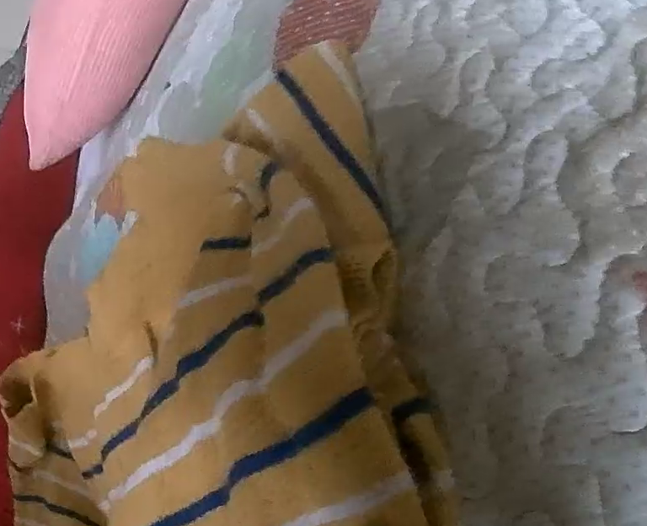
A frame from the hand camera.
The spot at (340,188) is at a depth of 17.3 cm.
Taking depth into account, the spot at (62,120) and the spot at (504,417) are 57.2 cm apart.
In this image, the depth of the spot at (504,417) is roughly 12.2 cm.
The spot at (62,120) sits 53.4 cm from the camera.
Of the spot at (296,325) and the spot at (406,520), the more remote from the camera is the spot at (296,325).
